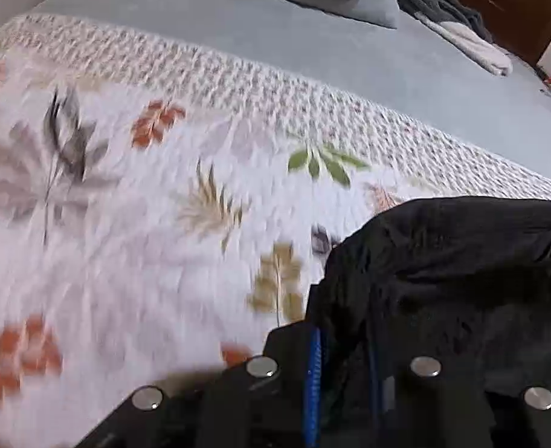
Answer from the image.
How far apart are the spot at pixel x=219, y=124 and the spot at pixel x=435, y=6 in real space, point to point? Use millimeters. 1148 millimeters
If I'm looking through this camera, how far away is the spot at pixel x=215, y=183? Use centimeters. 41.1 centimeters
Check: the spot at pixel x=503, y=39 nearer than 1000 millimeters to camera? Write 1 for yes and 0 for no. 0
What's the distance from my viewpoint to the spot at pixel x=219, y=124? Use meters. 0.477 meters
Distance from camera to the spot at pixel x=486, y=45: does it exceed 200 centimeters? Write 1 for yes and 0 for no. 0
